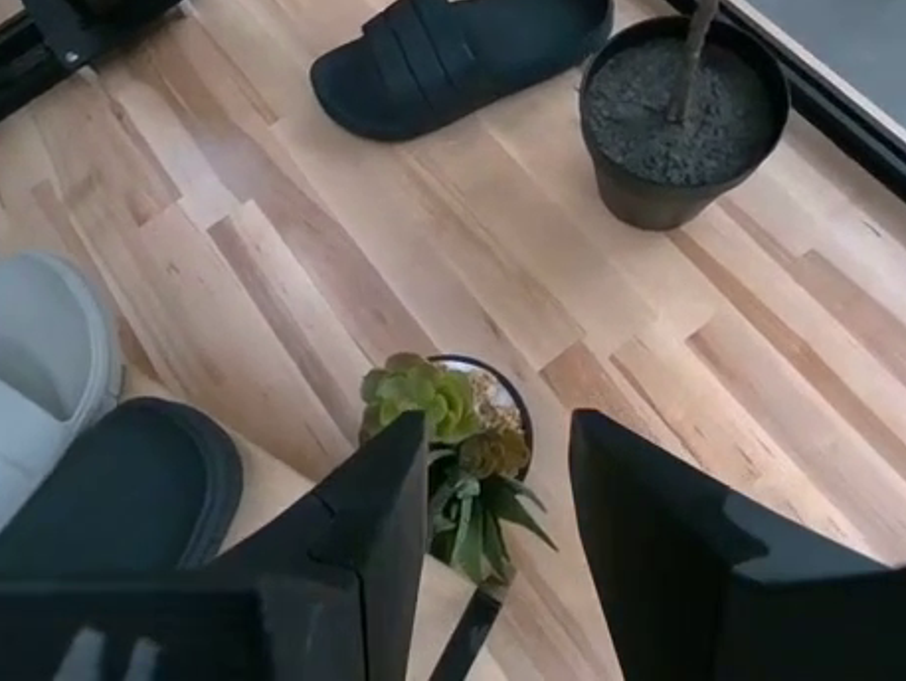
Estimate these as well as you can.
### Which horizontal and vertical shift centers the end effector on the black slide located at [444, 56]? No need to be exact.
Move 0.01 m to the left and 0.08 m up.

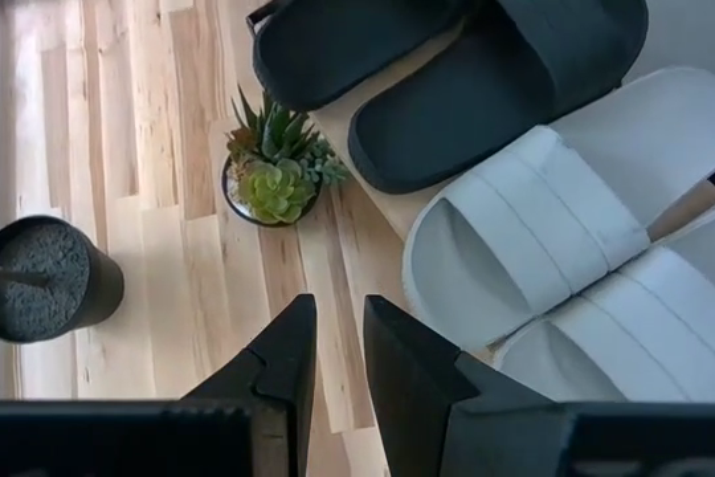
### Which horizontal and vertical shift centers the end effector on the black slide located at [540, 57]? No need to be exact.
Move 0.14 m to the right and 0.07 m up.

